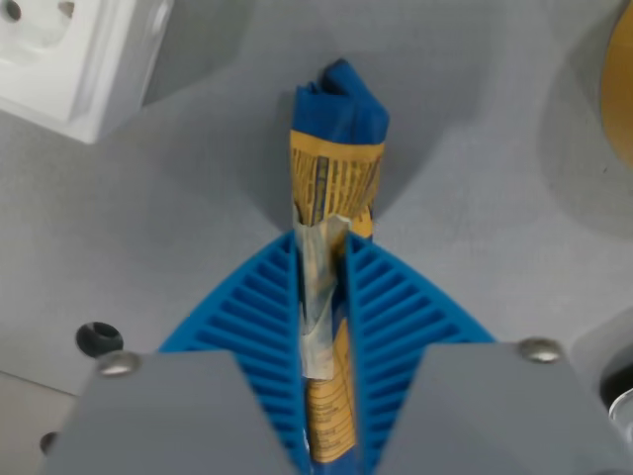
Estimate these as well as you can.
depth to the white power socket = 14 cm
